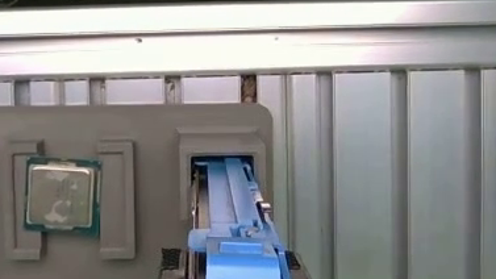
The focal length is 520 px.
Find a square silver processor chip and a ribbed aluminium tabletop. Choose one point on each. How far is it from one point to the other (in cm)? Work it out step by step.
Square silver processor chip: at (62, 195), depth ≈ 25.5 cm
Ribbed aluminium tabletop: at (442, 184), depth ≈ 28.0 cm
Difference in the image plane ≈ 19.9 cm
Depth difference = 28.0 − 25.5 = 2.5 cm
Total distance = √(difference in the image plane² + depth difference²) = √(19.9² + 2.5²) = 20.1 cm
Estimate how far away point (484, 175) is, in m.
0.281
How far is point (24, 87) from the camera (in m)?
0.274
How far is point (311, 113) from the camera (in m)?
0.277
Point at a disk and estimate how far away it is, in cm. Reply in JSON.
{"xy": [230, 190], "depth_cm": 19.5}
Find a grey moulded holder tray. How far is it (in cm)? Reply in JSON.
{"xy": [141, 124], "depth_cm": 26.7}
